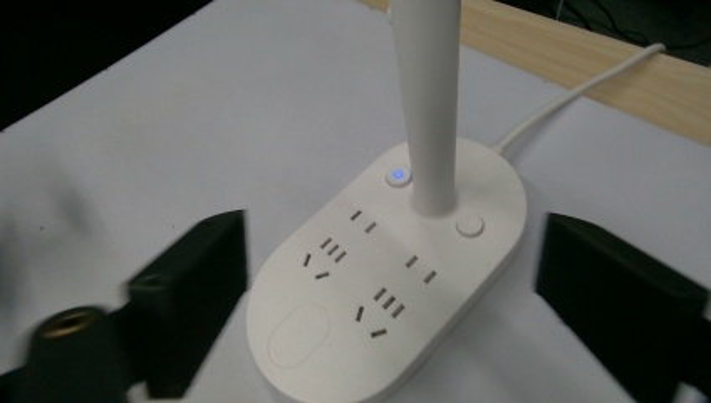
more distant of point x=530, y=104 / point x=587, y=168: point x=530, y=104
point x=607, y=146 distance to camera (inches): 9.3
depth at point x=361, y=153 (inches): 10.9
